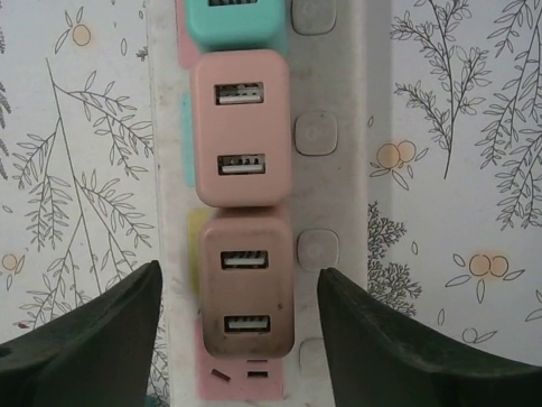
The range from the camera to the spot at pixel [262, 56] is 112 millimetres.
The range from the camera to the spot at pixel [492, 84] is 186 millimetres.
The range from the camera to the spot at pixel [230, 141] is 114 millimetres.
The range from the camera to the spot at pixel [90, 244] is 194 millimetres.
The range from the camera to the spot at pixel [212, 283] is 116 millimetres.
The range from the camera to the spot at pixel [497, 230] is 192 millimetres.
